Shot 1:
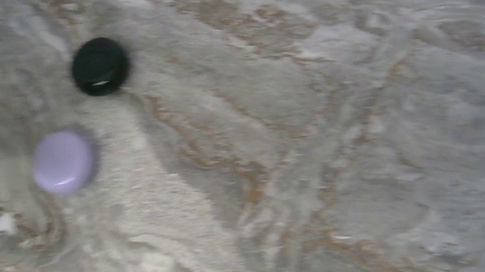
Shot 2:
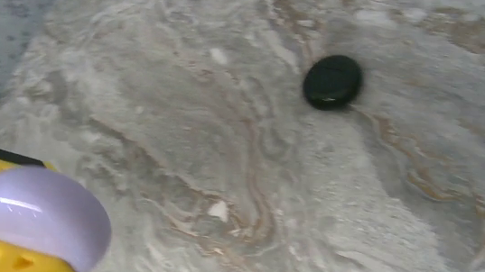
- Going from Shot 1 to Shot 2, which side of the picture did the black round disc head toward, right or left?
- Right.
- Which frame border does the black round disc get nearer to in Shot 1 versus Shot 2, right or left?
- Left.
